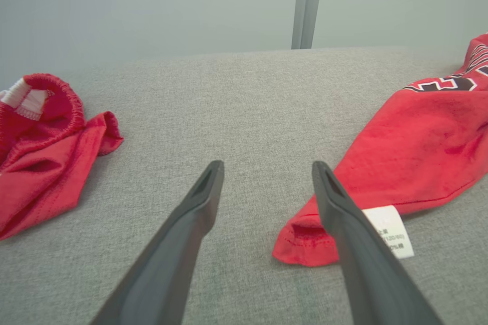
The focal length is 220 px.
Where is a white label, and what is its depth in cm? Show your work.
Pixel: (382, 215)
Edges: (377, 207), (411, 256)
Apparent size = √((411 - 377)² + (256 - 207)²) = 60 px
True size ≈ 3.3 cm
Depth = focal length · true size / apparent size = 220 · 3.3 / 60 = 12.1 cm
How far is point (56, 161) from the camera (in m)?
0.145
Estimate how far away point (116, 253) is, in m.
0.135
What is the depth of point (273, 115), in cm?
22.9
